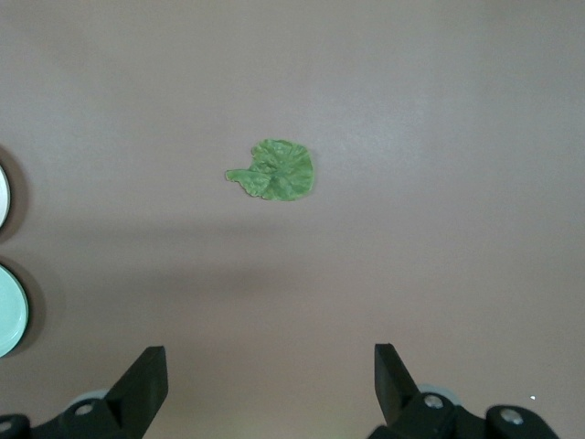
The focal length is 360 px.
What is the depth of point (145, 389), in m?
0.128
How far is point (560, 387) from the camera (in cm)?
64.2
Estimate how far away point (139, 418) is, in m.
0.124
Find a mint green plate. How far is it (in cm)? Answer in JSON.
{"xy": [12, 320], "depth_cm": 62.0}
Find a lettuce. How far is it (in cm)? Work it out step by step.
Location: (275, 171)
Opposite edges: (227, 170), (313, 170)
Span in the image = 313 - 227 = 86 px
Physical span ≈ 14.7 cm
Depth = focal length · physical span / span in the image = 360 · 14.7 / 86 = 61.5 cm
